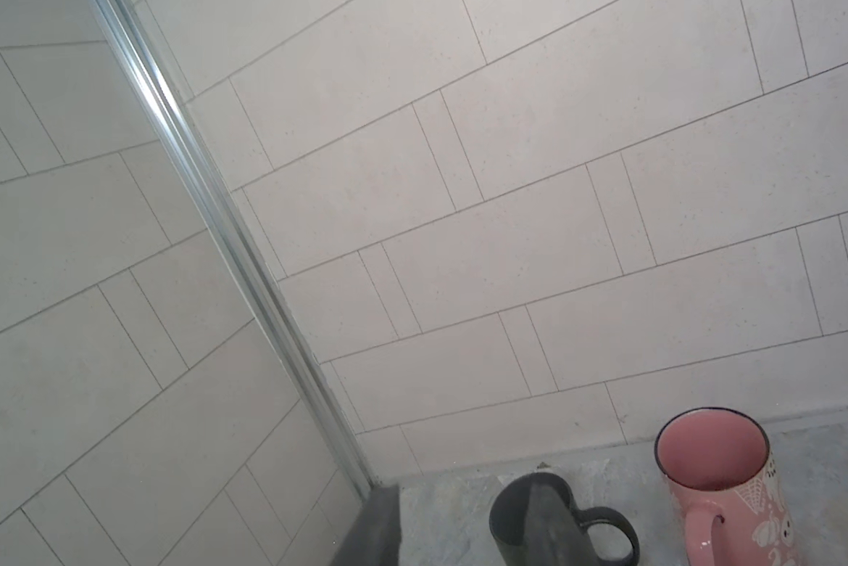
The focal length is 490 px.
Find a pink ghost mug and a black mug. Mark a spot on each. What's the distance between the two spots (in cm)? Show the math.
Pink ghost mug: pixel (717, 466), depth ≈ 43.0 cm
Black mug: pixel (509, 506), depth ≈ 47.0 cm
Offset across the image ≈ 18.8 cm
Depth offset = 47.0 - 43.0 = 4.0 cm
Straight-line distance = √(offset across the image² + depth offset²) = √(18.8² + 4.0²) = 19.2 cm
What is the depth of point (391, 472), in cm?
76.3
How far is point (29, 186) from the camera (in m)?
0.466
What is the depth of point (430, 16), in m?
0.528
